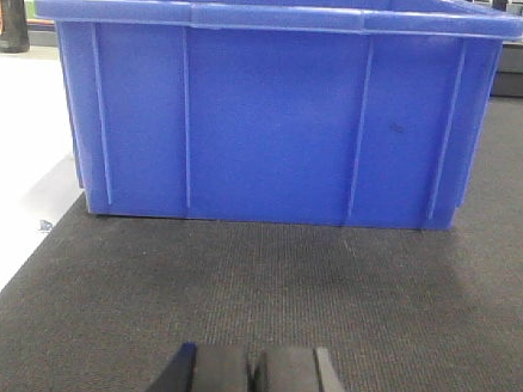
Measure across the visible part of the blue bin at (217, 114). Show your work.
True size: about 31.8 cm
Opposite edges: (68, 114), (484, 114)
Size in pixels = 484 - 68 = 416 px
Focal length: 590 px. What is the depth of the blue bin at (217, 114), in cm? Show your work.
Depth = focal length * true size / size in pixels = 590 * 31.8 / 416 = 45.1 cm
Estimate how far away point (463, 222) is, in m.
0.520
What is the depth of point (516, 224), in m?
0.523
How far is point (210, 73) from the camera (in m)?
0.438
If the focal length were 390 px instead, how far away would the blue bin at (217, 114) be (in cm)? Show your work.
Depth = focal length * true size / size in pixels = 390 * 31.8 / 416 = 29.8 cm
